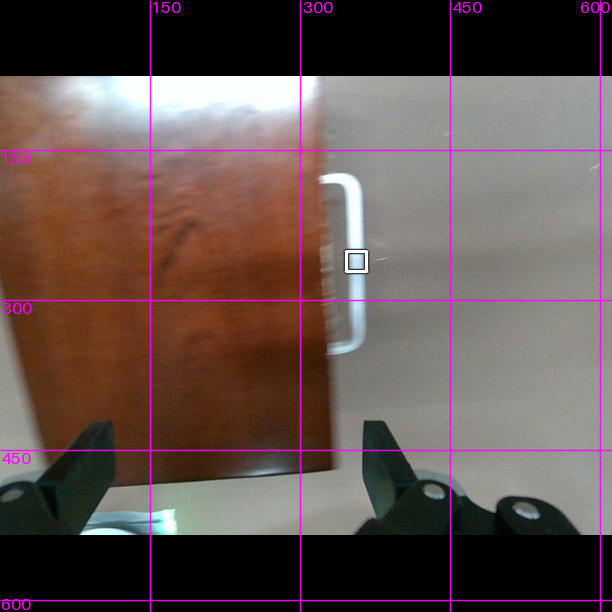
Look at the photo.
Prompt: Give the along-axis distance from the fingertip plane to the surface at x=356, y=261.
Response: 37.6 cm

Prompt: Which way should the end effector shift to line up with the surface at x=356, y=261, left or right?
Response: right

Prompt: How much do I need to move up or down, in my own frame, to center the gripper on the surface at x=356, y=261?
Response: 4.9 cm up

